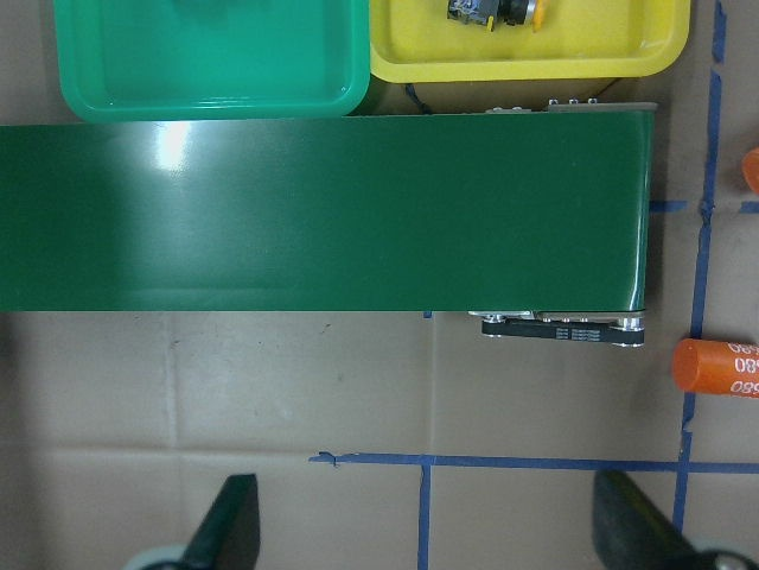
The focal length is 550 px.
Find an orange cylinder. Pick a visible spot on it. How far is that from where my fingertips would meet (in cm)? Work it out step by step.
Where the fingertips would meet: pixel (423, 487), depth: about 16.0 cm
Orange cylinder: pixel (707, 367), depth: about 45.7 cm
Ahead = object depth - fingertip depth = 45.7 - 16.0 = 29.7 cm
Right of the fingertips: about 25.8 cm
Down from the fingertips: about 1.2 cm
Distance = sqrt(ahead^2 + right^2 + down^2) = sqrt(29.7^2 + 25.8^2 + 1.2^2) = 39.4 cm
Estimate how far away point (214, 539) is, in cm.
11.2
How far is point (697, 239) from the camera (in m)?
0.480
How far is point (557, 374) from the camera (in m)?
0.504
